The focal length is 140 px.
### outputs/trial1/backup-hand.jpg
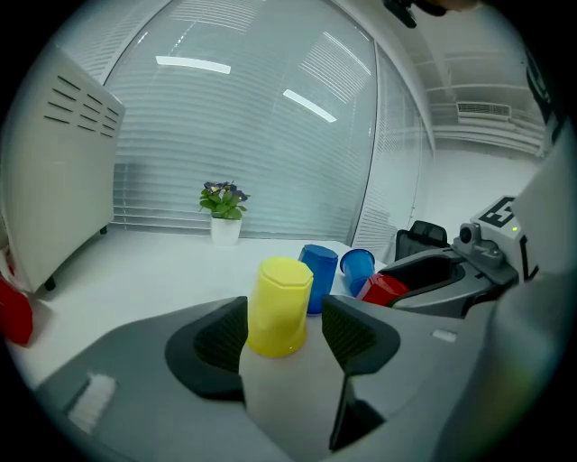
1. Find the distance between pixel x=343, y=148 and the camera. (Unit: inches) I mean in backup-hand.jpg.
It's 20.4 in away.
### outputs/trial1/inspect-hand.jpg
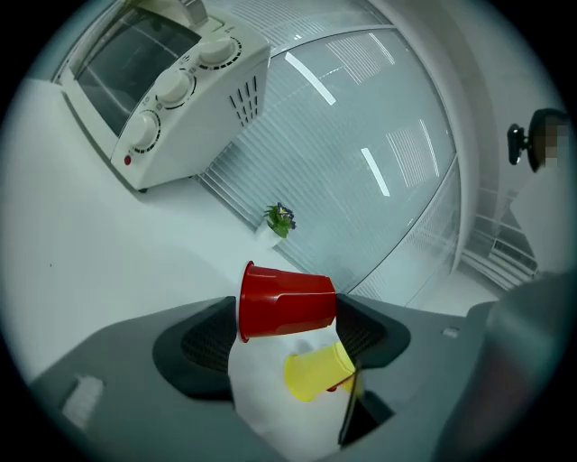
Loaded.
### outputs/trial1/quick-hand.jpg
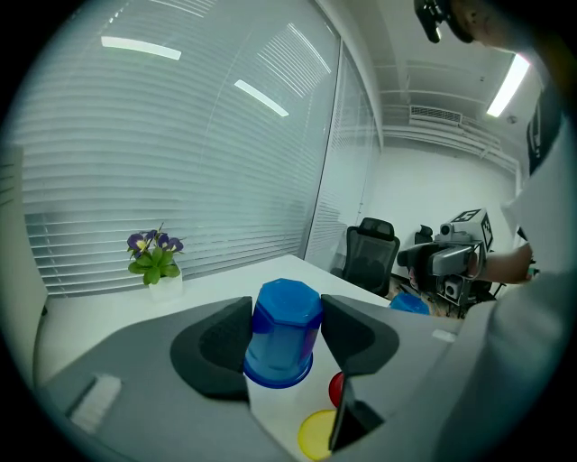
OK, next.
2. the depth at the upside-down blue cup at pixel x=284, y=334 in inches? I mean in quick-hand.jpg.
Estimated at 2.8 in.
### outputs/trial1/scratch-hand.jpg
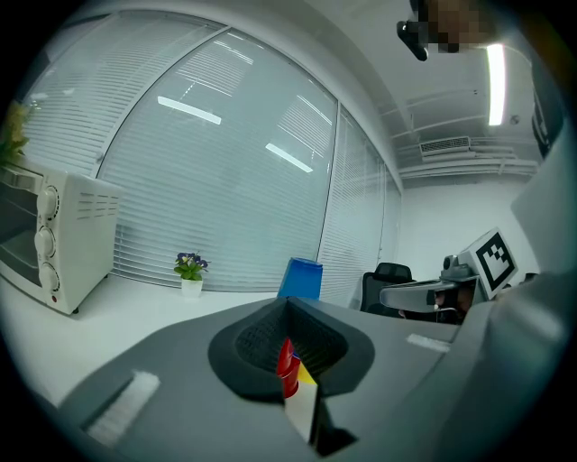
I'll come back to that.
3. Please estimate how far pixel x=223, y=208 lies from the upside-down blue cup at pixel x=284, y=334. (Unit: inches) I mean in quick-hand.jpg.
Roughly 14.0 in in a straight line.
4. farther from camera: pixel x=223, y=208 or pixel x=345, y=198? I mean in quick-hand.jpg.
Pixel x=345, y=198 is the more distant one.
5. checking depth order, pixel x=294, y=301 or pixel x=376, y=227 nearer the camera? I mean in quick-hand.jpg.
Pixel x=294, y=301, it seems.
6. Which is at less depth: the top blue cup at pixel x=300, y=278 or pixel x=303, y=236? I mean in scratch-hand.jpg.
Pretty sure it's the top blue cup at pixel x=300, y=278.
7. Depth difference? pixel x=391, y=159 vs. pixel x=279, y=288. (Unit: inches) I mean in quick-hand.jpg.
By about 79.0 in.
